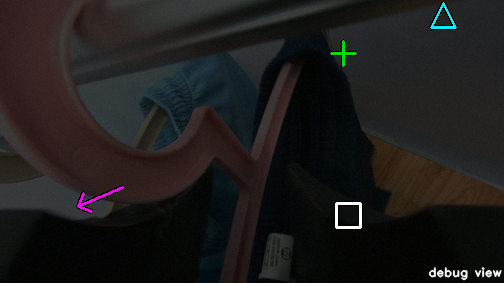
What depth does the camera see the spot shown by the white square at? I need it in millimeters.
74 mm
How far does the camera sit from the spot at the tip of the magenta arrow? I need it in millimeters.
387 mm
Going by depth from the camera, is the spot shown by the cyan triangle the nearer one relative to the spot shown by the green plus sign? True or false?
True
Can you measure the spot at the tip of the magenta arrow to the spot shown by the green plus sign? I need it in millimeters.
559 mm
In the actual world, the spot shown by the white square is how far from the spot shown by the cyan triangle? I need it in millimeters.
406 mm
